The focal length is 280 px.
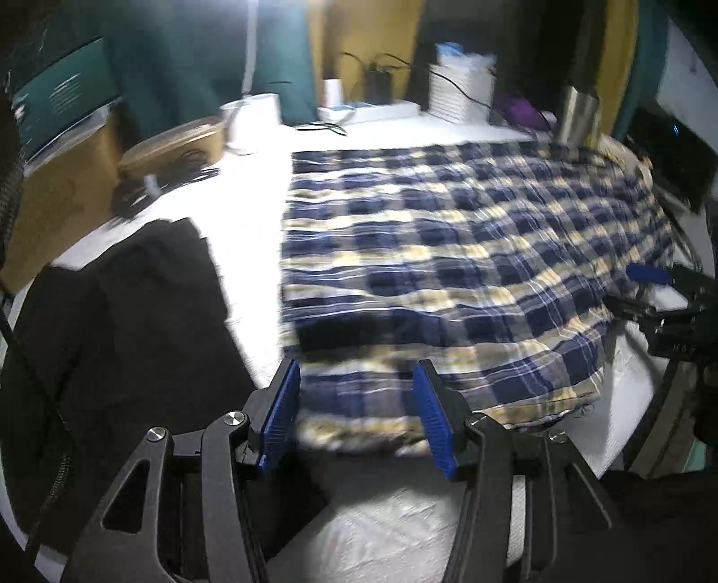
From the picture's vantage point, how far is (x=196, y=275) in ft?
0.544

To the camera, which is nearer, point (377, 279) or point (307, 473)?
point (307, 473)

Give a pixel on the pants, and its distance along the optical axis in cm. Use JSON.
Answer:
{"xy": [449, 251], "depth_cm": 19.1}

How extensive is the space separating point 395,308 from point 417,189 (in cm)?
14.5

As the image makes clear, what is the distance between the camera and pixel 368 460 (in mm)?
111

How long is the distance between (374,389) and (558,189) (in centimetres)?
31.4

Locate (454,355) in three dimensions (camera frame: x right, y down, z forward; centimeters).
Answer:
(5.1, 3.1, 13.7)

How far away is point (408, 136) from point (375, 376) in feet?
1.244

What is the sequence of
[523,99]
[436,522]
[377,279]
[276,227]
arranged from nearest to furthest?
1. [436,522]
2. [377,279]
3. [276,227]
4. [523,99]

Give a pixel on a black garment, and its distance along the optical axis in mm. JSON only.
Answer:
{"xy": [126, 314], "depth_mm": 138}

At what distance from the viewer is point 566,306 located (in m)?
0.153

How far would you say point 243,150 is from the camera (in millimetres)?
325

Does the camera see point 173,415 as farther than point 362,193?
No

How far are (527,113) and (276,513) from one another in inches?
27.78

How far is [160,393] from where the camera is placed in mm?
115

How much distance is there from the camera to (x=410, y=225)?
208mm

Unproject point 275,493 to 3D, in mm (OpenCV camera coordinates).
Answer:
(-36, 87, 95)

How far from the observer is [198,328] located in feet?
0.468

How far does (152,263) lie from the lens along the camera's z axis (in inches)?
6.31
